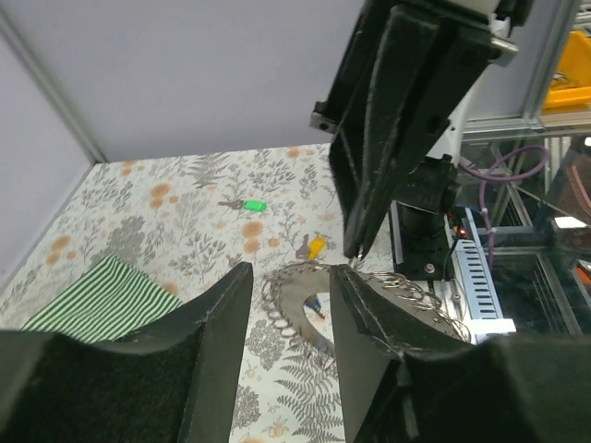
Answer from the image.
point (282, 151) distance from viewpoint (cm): 80.0
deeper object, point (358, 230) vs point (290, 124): point (290, 124)
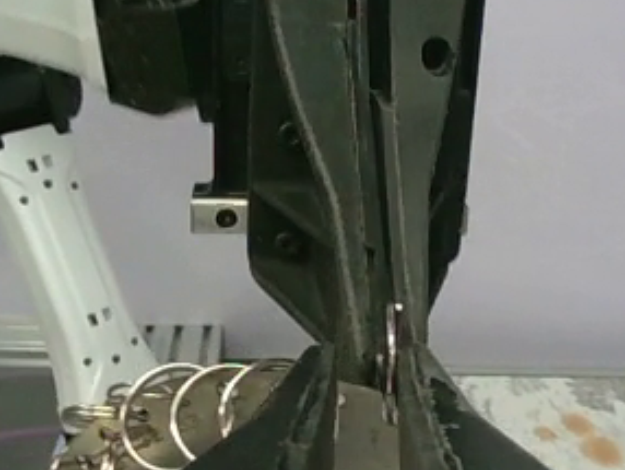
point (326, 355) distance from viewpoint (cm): 13.9
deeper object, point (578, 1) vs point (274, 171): point (578, 1)
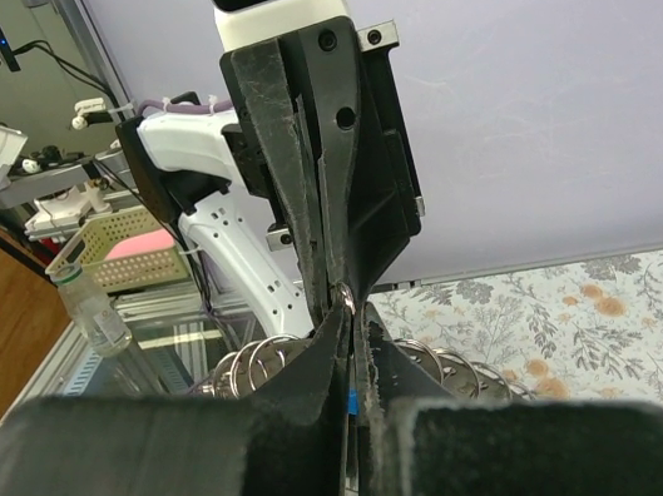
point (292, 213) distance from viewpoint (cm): 18.2
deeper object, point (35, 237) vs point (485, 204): point (35, 237)
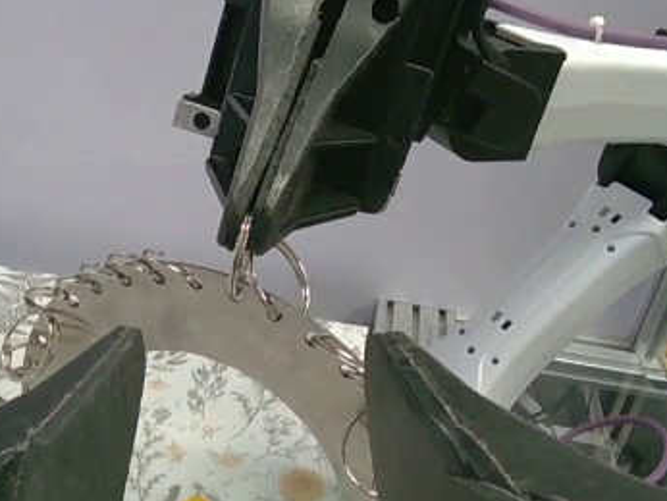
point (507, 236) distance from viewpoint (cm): 83.4
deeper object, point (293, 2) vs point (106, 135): point (106, 135)
